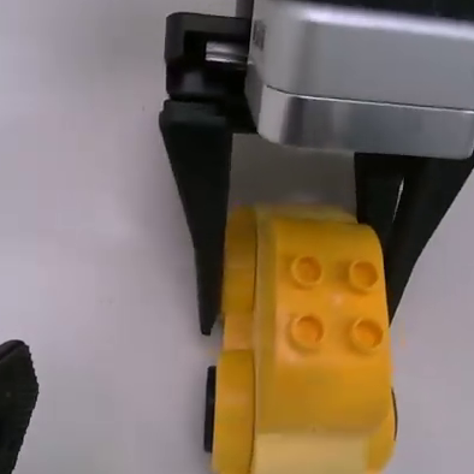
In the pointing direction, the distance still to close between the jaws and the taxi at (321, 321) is 2.9 centimeters.
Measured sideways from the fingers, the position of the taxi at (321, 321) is 1.6 centimeters right.
